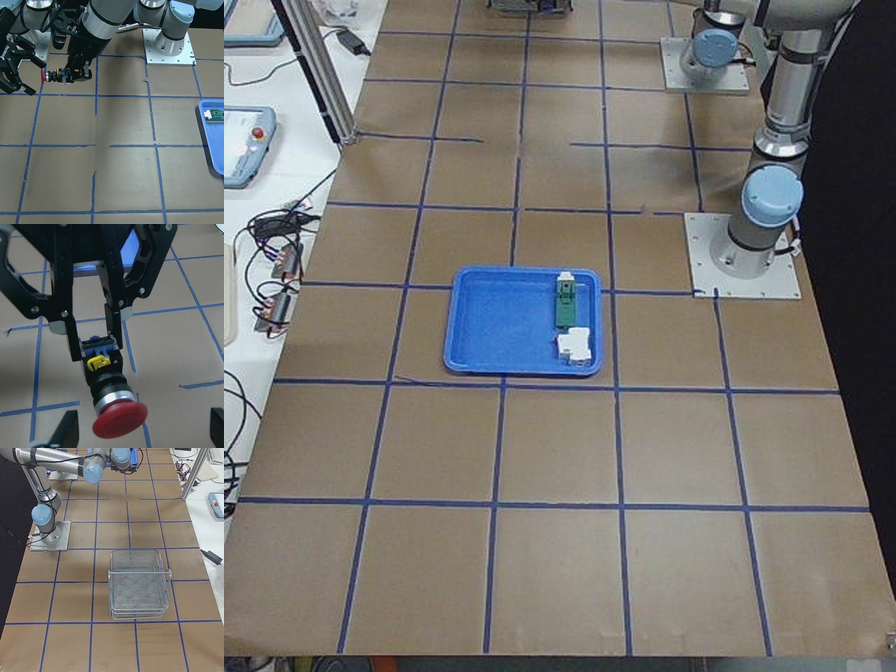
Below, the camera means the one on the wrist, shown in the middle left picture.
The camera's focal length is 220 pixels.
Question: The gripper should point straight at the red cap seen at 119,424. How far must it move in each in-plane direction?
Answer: Just 2 cm left and 1 cm down.

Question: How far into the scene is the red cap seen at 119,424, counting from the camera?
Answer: About 16 cm.

